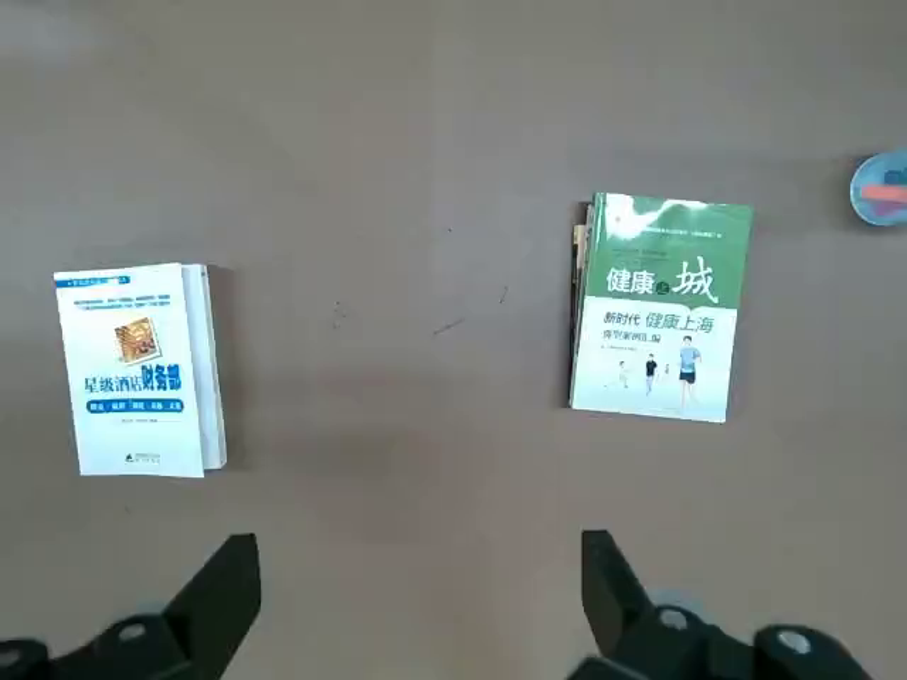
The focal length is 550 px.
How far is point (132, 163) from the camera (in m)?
0.626
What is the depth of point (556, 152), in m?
0.625
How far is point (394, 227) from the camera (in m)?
0.633
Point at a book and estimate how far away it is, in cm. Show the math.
Location: (659, 265)
Opposite edges: (645, 414), (665, 199)
Size in the image = √((665 − 645)² + (414 − 199)²) = 216 px
Real size ≈ 23.6 cm
Distance from the camera = focal length × real size ÷ size in the image = 550 × 23.6 ÷ 216 = 60.1 cm
